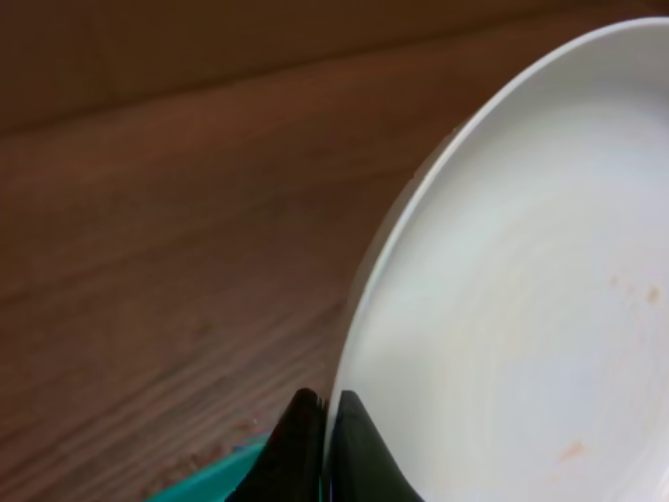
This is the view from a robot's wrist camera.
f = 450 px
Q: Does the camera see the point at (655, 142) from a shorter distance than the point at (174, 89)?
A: Yes.
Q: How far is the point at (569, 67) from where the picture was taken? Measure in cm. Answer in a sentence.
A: The depth of the point at (569, 67) is 9.3 centimeters.
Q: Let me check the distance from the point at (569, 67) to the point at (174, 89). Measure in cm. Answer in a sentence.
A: The estimated distance from the point at (174, 89) to the point at (569, 67) is 40.4 centimeters.
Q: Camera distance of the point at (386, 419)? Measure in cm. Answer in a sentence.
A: The depth of the point at (386, 419) is 10.2 centimeters.
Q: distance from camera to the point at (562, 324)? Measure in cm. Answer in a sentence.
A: In this image, the depth of the point at (562, 324) is roughly 11.3 centimeters.
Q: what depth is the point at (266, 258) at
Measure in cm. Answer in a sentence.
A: The point at (266, 258) has a depth from the camera of 34.8 centimeters.
